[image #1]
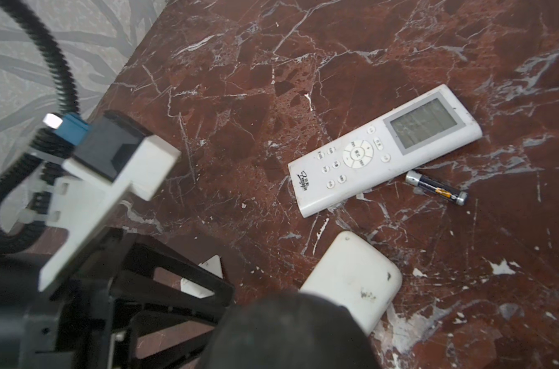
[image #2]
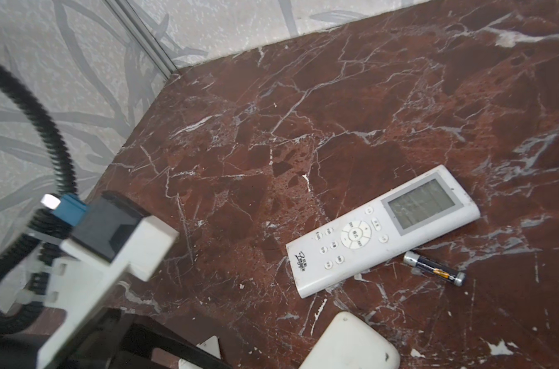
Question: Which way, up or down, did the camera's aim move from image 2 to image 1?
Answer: Down.

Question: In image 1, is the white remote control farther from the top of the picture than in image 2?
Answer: No.

